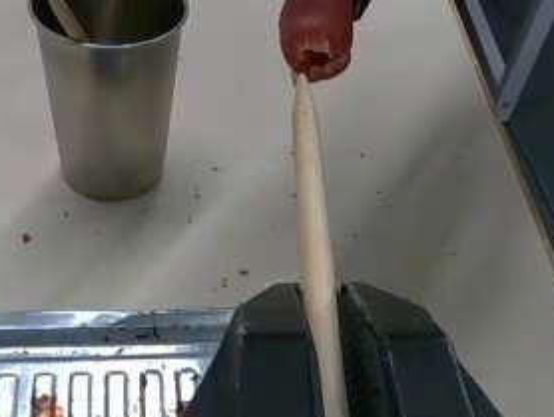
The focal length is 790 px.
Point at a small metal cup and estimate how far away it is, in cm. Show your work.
Position in the image: (112, 84)
Edges: (46, 83), (174, 83)
Span in the image = 174 - 46 = 128 px
True span ≈ 4.9 cm
Depth = focal length · true span / span in the image = 790 · 4.9 / 128 = 30.2 cm
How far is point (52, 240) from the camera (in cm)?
31.4
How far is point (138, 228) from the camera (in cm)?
32.4
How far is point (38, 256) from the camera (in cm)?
30.7
